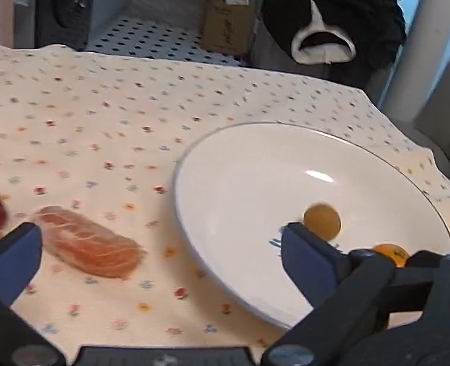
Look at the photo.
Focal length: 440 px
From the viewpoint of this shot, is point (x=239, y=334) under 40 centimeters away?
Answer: Yes.
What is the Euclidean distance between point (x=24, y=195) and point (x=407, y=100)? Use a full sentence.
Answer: The real-world distance between point (x=24, y=195) and point (x=407, y=100) is approximately 125.5 centimeters.
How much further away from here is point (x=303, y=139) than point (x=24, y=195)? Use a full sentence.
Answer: The extra depth of point (x=303, y=139) over point (x=24, y=195) is 8.4 centimeters.
